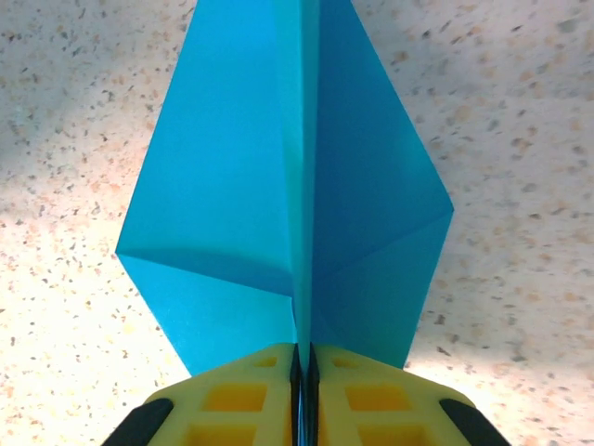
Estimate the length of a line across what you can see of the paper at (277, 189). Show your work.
Actual size ≈ 8.3 cm
Opposite edges: (149, 148), (442, 242)
Size in the image = √((442 − 149)² + (242 − 148)²) = 308 px
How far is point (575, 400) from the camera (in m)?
0.105
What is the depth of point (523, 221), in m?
0.103
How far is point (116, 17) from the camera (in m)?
0.129
